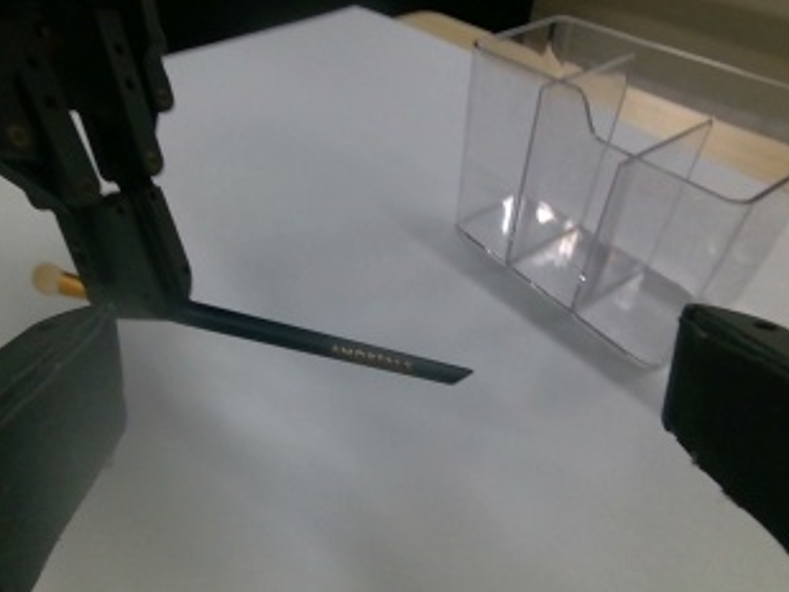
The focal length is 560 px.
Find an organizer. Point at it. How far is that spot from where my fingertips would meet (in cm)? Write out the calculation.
Where the fingertips would meet: at (385, 317), depth ≈ 11.2 cm
Organizer: at (644, 154), depth ≈ 20.6 cm
Forward = object depth - fingertip depth = 20.6 - 11.2 = 9.4 cm
Right of the fingertips ≈ 10.4 cm
Down from the fingertips ≈ -5.5 cm
Straight-line distance = sqrt(forward^2 + right^2 + down^2) = sqrt(9.4^2 + 10.4^2 + (-5.5)^2) = 15.1 cm
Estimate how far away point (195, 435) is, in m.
0.22
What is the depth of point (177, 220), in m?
0.33
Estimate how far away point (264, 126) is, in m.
0.41
